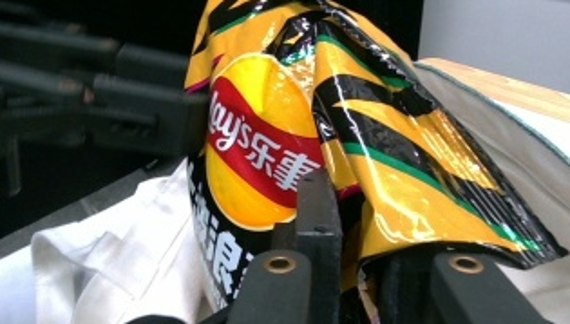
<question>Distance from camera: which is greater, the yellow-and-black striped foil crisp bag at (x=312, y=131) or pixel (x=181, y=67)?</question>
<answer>pixel (x=181, y=67)</answer>
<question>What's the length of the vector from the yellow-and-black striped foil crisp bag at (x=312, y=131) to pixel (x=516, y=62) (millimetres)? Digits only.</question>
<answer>1513</answer>
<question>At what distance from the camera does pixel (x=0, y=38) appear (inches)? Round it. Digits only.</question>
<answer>6</answer>
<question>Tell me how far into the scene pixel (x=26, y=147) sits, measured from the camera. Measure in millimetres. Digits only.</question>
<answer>1116</answer>
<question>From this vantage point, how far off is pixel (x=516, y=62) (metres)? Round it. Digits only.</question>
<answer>1.35</answer>
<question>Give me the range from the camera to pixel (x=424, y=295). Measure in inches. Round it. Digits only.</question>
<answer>3</answer>
